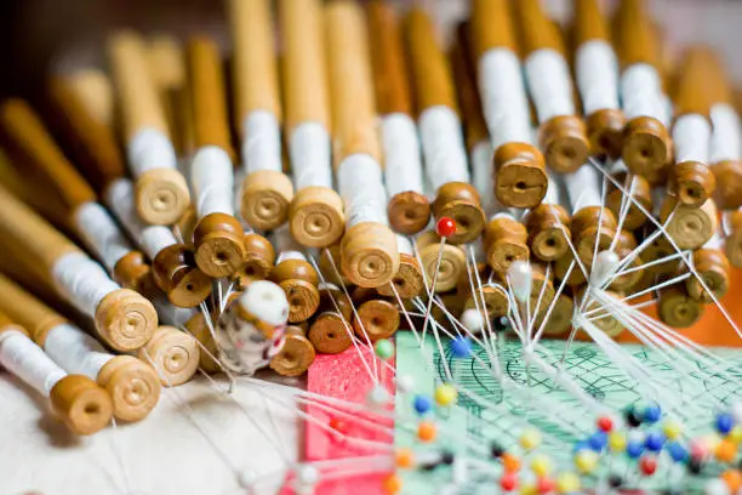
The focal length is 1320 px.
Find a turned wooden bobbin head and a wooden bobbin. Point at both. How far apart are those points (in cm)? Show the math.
Turned wooden bobbin head: at (220, 245), depth ≈ 24.1 cm
Wooden bobbin: at (297, 288), depth ≈ 24.5 cm
Difference in the image plane ≈ 1.6 cm
Depth difference = 24.5 − 24.1 = 0.4 cm
Straight-line distance = √(difference in the image plane² + depth difference²) = √(1.6² + 0.4²) = 1.6 cm
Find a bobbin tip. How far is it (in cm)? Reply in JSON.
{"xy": [125, 319], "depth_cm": 24.2}
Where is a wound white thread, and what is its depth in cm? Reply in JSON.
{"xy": [503, 97], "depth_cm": 27.4}
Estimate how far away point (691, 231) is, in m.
0.252
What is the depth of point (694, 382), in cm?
24.4
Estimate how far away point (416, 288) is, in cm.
25.1
